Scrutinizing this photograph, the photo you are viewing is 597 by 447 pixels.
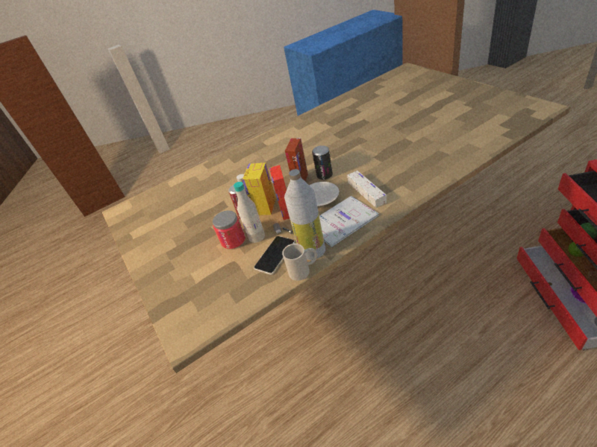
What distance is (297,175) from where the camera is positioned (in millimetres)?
1070

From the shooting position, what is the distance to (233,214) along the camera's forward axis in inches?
52.03

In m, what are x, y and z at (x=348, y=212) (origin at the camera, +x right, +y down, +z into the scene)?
(0.176, -0.038, 1.369)

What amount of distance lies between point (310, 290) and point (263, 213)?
0.855m

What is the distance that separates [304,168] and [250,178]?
284 millimetres

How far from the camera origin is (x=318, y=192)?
149.5 centimetres

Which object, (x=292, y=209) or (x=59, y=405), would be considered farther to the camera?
(x=59, y=405)

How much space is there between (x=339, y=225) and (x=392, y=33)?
189.6cm

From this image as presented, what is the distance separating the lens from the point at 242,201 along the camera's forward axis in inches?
49.32

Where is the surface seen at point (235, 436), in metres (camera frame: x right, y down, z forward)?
(-0.270, 0.911, 1.678)

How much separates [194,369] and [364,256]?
1.101 m

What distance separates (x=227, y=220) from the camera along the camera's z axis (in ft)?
4.268

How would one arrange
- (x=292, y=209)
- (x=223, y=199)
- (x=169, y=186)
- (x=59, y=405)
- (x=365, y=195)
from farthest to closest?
1. (x=59, y=405)
2. (x=169, y=186)
3. (x=223, y=199)
4. (x=365, y=195)
5. (x=292, y=209)

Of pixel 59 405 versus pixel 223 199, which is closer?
pixel 223 199

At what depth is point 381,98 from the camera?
1.969 m

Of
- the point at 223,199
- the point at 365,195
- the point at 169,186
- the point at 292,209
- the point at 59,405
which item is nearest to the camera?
the point at 292,209

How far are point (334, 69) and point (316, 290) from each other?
1.414 m

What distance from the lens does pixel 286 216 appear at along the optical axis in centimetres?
140.9

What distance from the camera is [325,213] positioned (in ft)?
4.556

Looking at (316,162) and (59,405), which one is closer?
(316,162)

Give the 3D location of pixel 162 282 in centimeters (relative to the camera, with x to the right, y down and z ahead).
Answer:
(-45.1, 19.6, 129.8)

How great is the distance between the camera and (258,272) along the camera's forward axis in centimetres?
125.4

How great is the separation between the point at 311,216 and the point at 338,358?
983 mm
